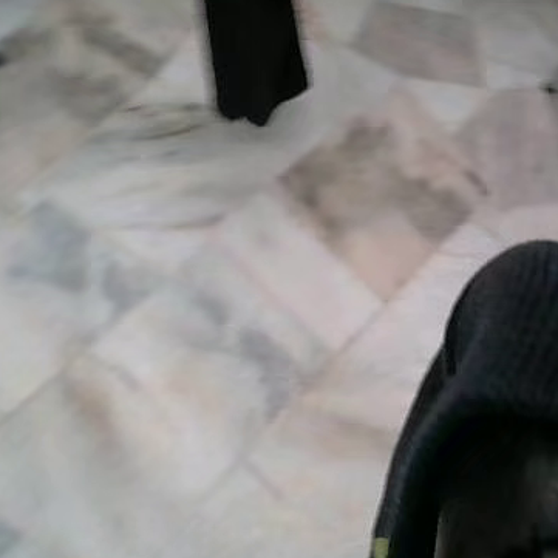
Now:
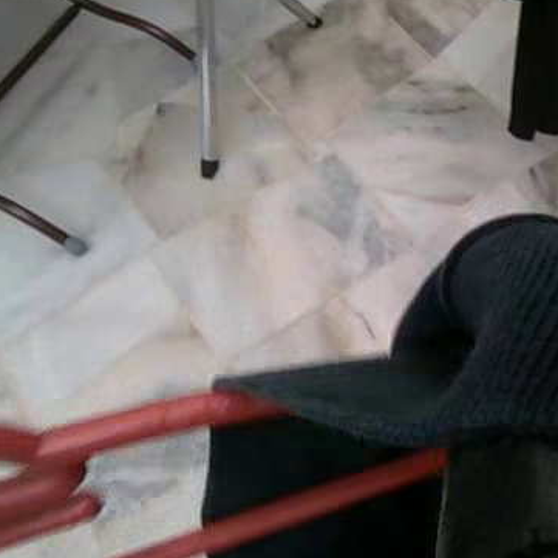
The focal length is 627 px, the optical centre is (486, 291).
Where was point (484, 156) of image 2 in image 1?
[228, 172]
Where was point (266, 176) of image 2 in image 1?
out of view
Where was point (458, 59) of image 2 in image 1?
[179, 77]
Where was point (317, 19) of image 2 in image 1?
out of view
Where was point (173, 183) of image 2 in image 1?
out of view
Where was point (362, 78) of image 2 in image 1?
[67, 113]
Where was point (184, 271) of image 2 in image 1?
out of view
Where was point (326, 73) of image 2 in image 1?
[19, 114]
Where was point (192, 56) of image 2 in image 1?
out of view
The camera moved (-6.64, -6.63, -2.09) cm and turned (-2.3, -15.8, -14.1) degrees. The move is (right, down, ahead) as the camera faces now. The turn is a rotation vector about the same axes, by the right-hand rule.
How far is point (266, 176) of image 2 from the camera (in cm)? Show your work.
Same point in image 1: out of view, so can't triangulate
Depth by eye: about 112.1 cm
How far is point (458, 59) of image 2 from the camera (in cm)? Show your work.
Same point in image 1: (179, 77)
Lens distortion: small
Without the rotation = (179, 77) rotated by (2.3, 15.8, 14.1) degrees = (426, 22)
Disparity in y = 22 - 59 = -37 px
Pixels from centre = 22 - 291 = -269 px
Depth = (focal length * move down - pixels from centre * move ahead) / disparity = (627 * (-6.63) - (-269) * (-2.09)) / (-37) = (-4157.01 - 562.21) / (-37) = -4719.22 / (-37) = 127.5 cm
